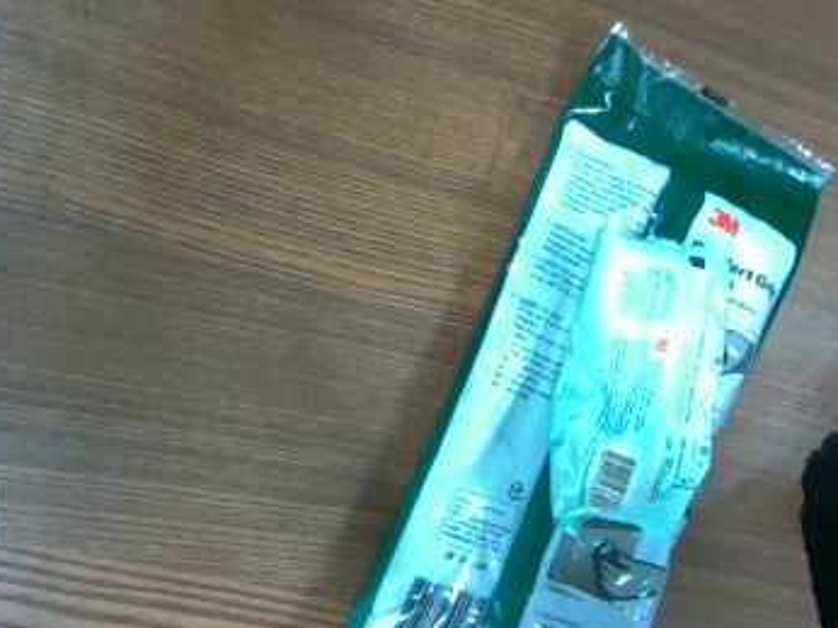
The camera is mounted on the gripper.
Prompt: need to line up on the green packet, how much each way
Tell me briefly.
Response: 1.4 inches to the right and 7.7 inches down, roughly.

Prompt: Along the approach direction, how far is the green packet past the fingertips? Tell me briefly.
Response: 5.7 inches in the pointing direction.

